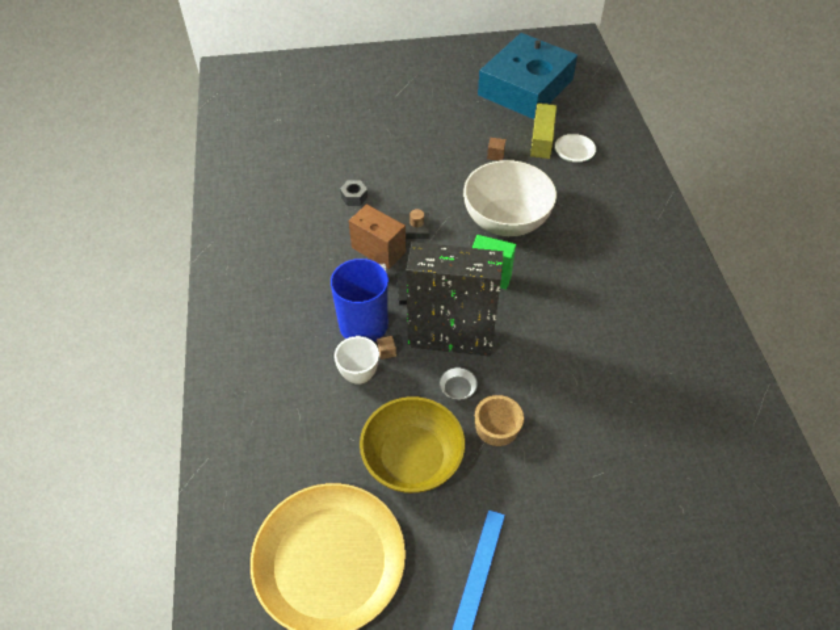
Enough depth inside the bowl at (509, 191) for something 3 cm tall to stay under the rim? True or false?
true

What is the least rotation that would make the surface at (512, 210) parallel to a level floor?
0°

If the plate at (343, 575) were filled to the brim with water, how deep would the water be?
2 cm

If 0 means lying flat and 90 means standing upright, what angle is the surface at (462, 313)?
90°

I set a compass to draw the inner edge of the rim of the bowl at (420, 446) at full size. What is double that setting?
12 cm

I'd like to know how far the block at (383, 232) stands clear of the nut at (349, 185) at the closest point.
6 cm

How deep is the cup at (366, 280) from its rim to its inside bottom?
9 cm

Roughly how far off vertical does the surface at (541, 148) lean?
0°

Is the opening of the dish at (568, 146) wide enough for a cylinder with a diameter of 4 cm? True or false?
true

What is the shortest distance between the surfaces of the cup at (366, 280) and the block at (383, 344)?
1 cm

